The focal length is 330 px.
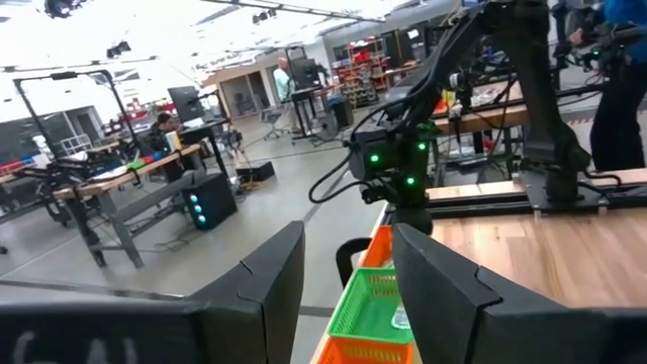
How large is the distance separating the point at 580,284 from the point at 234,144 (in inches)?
232.01

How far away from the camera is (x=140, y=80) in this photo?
4.903m

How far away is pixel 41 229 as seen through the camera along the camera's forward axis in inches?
196.60

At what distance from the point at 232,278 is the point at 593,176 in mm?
854

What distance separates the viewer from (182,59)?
5.288 metres

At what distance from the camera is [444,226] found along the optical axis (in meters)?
0.732

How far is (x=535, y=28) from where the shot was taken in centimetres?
52.1

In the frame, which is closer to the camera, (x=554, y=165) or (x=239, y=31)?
(x=554, y=165)

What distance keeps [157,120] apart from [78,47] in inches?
83.93

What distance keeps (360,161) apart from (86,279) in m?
3.589

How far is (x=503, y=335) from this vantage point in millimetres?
53

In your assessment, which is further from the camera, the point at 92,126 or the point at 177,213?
the point at 92,126

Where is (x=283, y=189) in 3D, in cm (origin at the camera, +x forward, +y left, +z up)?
(404.2, 51.5, -5.9)

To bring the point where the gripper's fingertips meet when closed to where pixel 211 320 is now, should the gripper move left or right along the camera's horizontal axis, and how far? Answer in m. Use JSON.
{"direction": "left", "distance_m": 0.023}

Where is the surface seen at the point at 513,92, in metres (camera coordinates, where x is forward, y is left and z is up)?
(1.834, -1.059, 0.521)

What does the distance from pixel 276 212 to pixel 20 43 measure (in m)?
4.197

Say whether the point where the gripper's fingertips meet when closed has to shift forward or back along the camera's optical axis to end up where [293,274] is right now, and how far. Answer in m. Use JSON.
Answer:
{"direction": "back", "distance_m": 0.031}

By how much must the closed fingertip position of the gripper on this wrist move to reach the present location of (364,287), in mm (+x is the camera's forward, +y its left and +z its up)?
(454, -57, -158)

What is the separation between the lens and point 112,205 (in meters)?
2.942

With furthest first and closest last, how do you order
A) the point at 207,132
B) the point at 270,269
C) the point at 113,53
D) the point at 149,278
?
the point at 113,53
the point at 207,132
the point at 149,278
the point at 270,269

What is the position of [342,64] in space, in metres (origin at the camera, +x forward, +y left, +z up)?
(5.797, -0.296, 2.136)

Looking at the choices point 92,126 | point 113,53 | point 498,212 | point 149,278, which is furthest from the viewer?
point 113,53

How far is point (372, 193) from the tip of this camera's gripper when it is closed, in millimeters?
445

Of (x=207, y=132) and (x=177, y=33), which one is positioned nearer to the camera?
(x=207, y=132)

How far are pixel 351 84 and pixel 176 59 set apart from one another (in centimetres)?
295.9

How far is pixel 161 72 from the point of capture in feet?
16.456

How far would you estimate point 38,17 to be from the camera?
4.317 m
